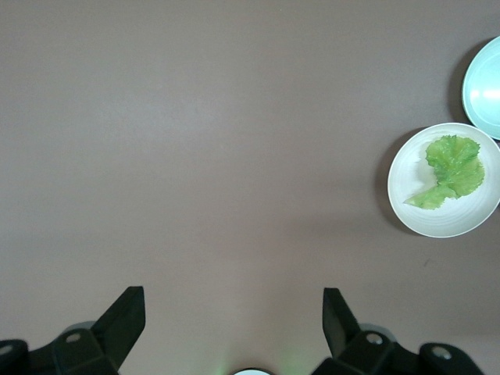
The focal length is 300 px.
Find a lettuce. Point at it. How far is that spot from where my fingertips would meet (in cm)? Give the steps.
Where the fingertips would meet: at (233, 305), depth: about 16.4 cm
Lettuce: at (451, 155), depth: about 58.5 cm
Ahead = object depth - fingertip depth = 58.5 - 16.4 = 42.1 cm
Right of the fingertips: about 39.9 cm
Down from the fingertips: about -13.1 cm
Total distance = sqrt(ahead^2 + right^2 + down^2) = sqrt(42.1^2 + 39.9^2 + (-13.1)^2) = 59.5 cm
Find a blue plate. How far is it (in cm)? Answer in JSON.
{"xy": [481, 81], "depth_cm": 56.8}
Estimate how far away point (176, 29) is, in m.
0.584
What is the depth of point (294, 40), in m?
0.579
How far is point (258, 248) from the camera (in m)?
0.649
